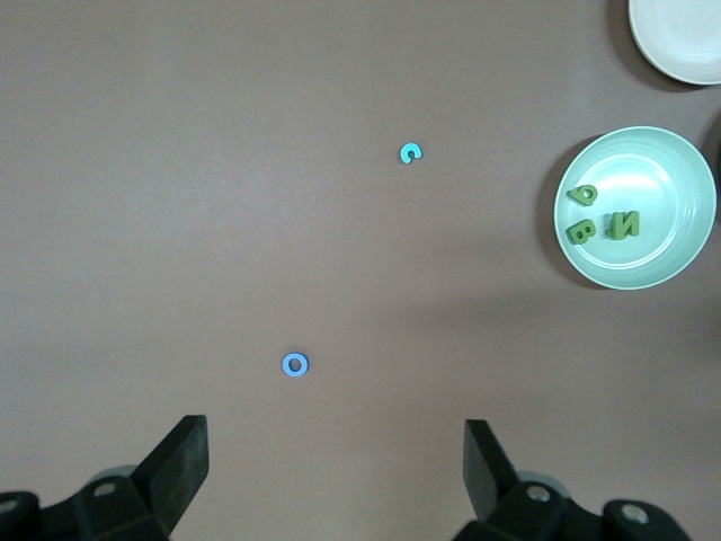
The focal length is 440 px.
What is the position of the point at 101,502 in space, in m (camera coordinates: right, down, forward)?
(-0.060, 0.052, 0.099)

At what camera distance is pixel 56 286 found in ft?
1.881

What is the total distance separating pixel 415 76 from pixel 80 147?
431mm

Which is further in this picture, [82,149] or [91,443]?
[91,443]

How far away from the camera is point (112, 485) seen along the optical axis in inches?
4.15

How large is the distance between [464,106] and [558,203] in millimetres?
166

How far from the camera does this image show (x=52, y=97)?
540mm

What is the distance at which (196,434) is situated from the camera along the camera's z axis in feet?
0.461

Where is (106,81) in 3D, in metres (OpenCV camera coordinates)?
(-0.320, -0.241, 0.537)

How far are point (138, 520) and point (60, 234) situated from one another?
599mm

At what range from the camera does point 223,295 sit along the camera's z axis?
22.62 inches

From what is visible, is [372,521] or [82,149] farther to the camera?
[372,521]

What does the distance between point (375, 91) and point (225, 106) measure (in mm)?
187

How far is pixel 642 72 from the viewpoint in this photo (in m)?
0.534

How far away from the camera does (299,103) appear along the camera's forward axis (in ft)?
1.774

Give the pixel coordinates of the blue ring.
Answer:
(294, 363)

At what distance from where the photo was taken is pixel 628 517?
0.094 m
